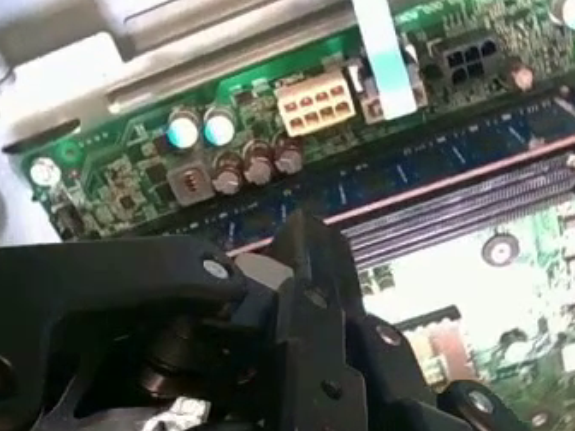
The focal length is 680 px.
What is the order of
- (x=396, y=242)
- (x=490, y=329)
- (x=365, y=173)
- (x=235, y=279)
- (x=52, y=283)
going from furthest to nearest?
(x=490, y=329)
(x=396, y=242)
(x=365, y=173)
(x=235, y=279)
(x=52, y=283)

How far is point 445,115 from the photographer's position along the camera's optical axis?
19.1 centimetres

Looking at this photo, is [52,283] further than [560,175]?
No

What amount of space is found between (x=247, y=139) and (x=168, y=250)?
8.7 centimetres

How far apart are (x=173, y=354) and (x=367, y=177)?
0.090m

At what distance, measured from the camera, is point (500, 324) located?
0.736ft

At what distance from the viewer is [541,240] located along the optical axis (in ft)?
0.694

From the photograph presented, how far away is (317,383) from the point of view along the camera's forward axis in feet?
0.294

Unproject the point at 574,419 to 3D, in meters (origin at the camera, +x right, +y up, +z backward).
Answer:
(0.106, -0.076, -0.244)

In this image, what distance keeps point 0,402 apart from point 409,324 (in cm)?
17.2

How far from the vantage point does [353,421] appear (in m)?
0.085

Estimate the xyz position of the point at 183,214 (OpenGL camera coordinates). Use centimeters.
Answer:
(-3.0, 0.0, -19.8)

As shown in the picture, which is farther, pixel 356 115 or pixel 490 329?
pixel 490 329

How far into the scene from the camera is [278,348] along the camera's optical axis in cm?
9.8

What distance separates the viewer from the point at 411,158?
18.1 centimetres

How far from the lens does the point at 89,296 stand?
0.288ft

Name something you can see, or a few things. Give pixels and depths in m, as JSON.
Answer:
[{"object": "ram", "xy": [459, 156], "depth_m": 0.173}]

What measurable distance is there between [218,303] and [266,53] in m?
0.102
